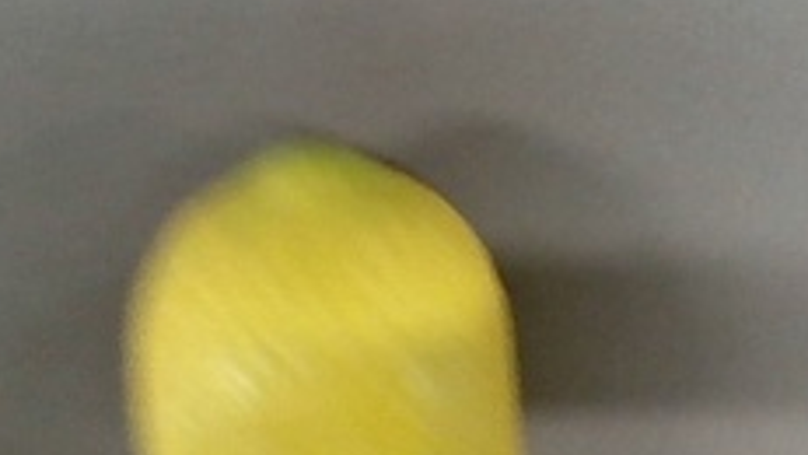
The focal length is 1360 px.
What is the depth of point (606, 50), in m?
0.239
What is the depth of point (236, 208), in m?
0.214
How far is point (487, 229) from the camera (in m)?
0.249
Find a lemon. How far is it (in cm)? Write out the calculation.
Pixel: (323, 407)
Endpoints: (129, 413), (516, 381)
Span in pixels = sqrt((516 - 129)**2 + (413 - 381)**2) = 388 px
True span ~ 6.3 cm
Depth = focal length * true span / span in pixels = 1360 * 6.3 / 388 = 22.1 cm
